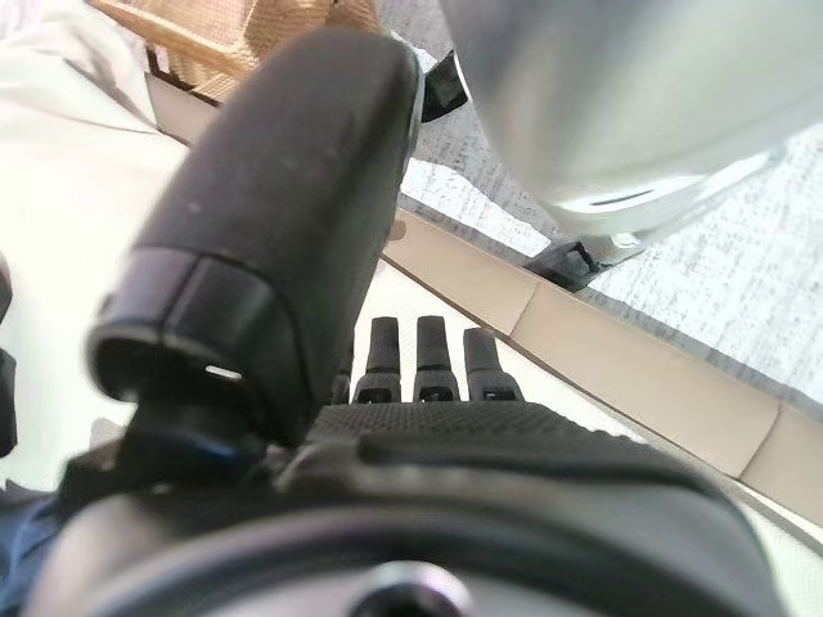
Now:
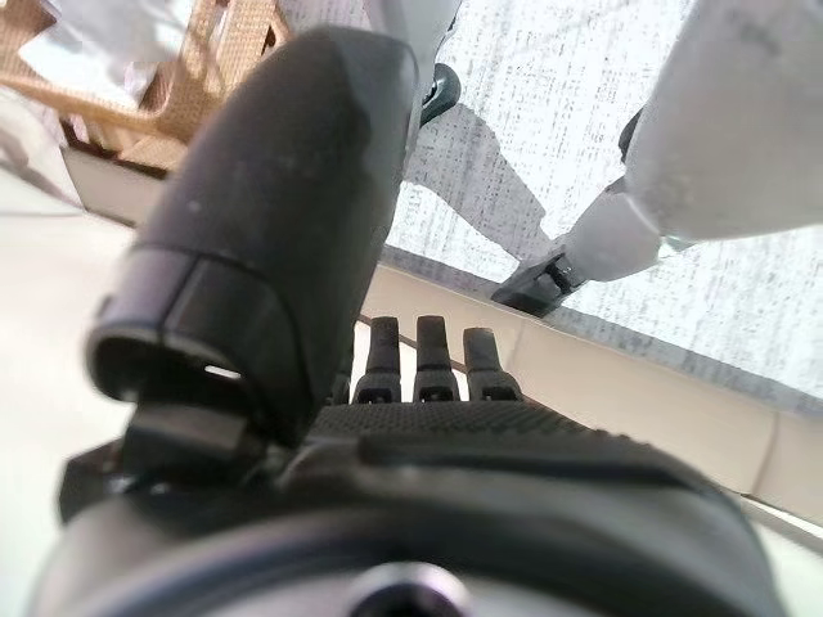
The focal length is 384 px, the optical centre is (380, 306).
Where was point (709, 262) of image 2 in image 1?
[751, 263]
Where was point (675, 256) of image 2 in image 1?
[716, 252]
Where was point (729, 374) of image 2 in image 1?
[752, 378]
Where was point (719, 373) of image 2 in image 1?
[742, 375]
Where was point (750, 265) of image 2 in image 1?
[794, 271]
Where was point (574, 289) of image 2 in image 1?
[602, 269]
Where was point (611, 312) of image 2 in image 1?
[639, 300]
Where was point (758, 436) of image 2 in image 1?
[761, 430]
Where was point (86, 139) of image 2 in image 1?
[167, 70]
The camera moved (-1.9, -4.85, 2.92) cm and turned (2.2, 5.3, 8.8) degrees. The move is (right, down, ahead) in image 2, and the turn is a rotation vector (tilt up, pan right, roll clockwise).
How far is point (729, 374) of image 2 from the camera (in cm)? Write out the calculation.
In image 1: (752, 378)
Lens distortion: small
Corrected for the turn = (752, 378) rotated by (-2.2, -5.3, -8.8) degrees = (697, 336)
Disparity in y = 336 - 374 = -38 px
Pixels from centre = 336 - 306 = 30 px
Depth = (focal length × move down - pixels from centre × move ahead) / disparity = (384 × (-4.85) - 30 × 2.92) / (-38) = (-1862.4 - 87.6) / (-38) = -1950 / (-38) = 51.3 cm
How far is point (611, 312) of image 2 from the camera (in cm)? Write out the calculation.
In image 1: (639, 300)
Lens distortion: small
Corrected for the turn = (639, 300) rotated by (-2.2, -5.3, -8.8) degrees = (587, 280)
Disparity in y = 280 - 312 = -32 px
Pixels from centre = 280 - 306 = -26 px
Depth = (focal length × move down - pixels from centre × move ahead) / disparity = (384 × (-4.85) - (-26) × 2.92) / (-32) = (-1862.4 - (-75.92)) / (-32) = -1786.48 / (-32) = 55.8 cm
